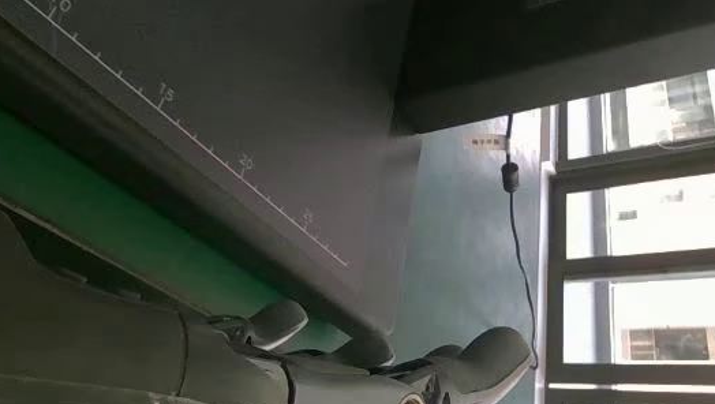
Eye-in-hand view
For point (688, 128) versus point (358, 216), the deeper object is point (688, 128).
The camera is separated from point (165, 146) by 236 mm.
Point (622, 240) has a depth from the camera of 2798 mm.
